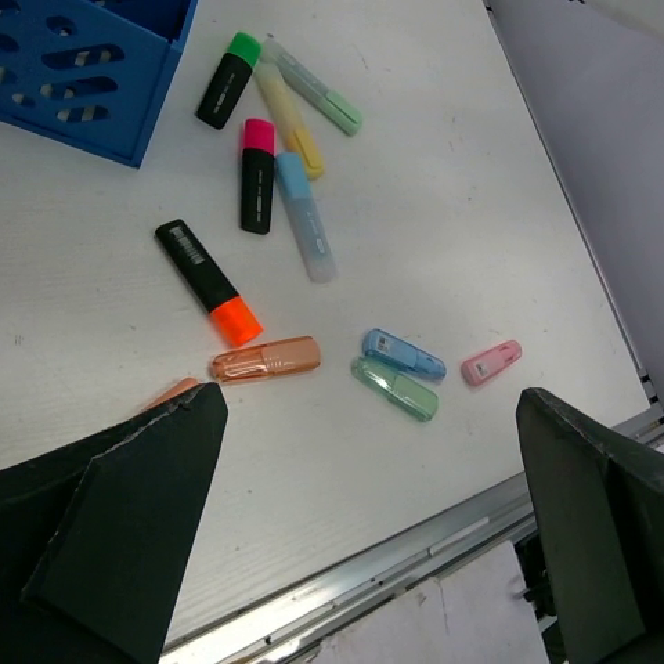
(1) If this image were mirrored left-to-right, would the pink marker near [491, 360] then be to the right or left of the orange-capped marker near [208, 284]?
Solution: left
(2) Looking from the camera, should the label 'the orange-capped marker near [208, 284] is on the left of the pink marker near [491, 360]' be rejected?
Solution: no
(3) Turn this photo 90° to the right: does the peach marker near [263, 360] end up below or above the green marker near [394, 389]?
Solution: above
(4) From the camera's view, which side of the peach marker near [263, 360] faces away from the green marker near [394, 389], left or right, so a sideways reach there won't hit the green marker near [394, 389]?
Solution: left
